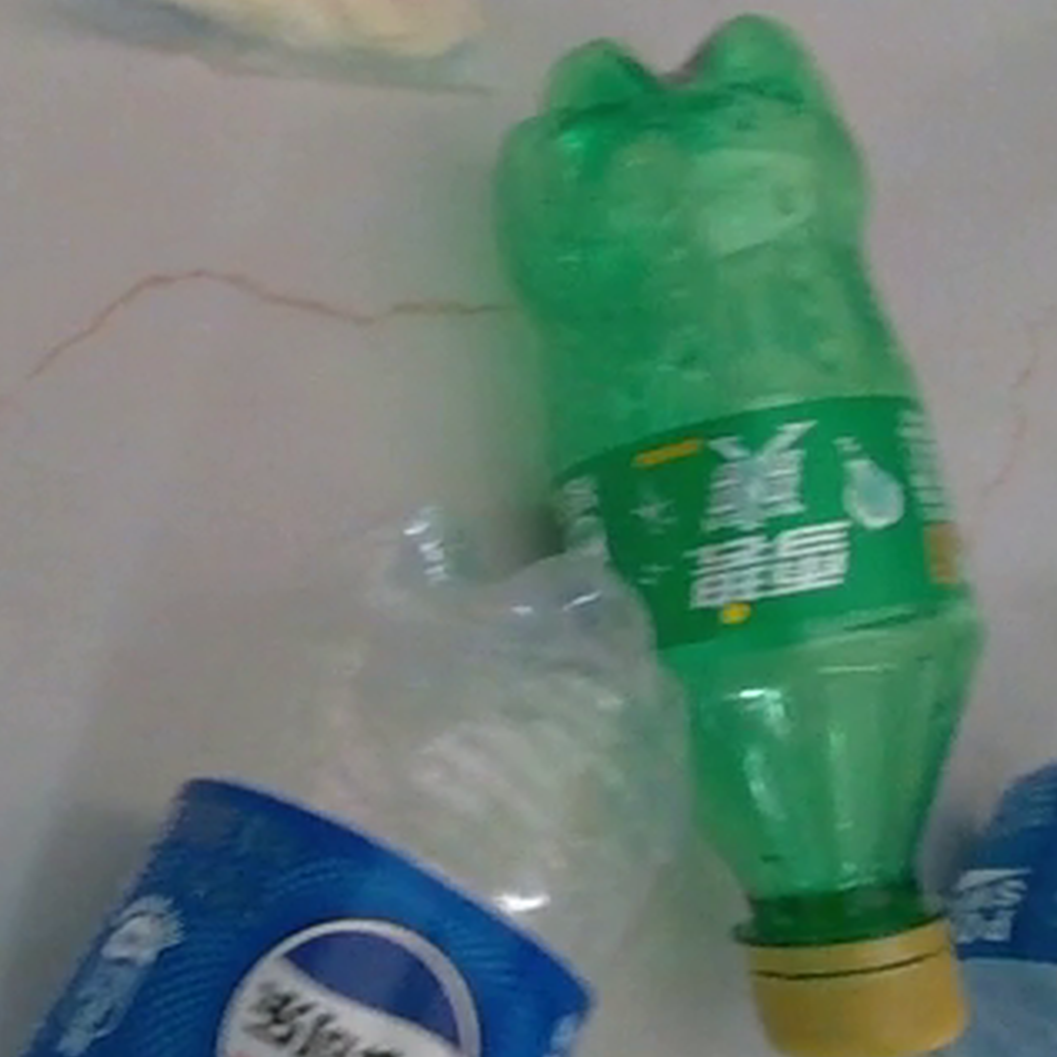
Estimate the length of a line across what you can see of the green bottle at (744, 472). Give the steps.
True size ≈ 15.5 cm
Endpoints: (641, 63), (892, 1055)
Apparent size = √((892 - 641)² + (1055 - 63)²) = 1023 px
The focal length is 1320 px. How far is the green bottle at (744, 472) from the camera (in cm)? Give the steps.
Distance = focal length × true size / apparent size = 1320 × 15.5 / 1023 = 20.0 cm
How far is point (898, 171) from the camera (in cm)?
31.6
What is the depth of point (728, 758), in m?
0.191
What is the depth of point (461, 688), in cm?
15.3
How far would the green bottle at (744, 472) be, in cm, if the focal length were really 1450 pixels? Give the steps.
Distance = focal length × true size / apparent size = 1450 × 15.5 / 1023 = 22.0 cm
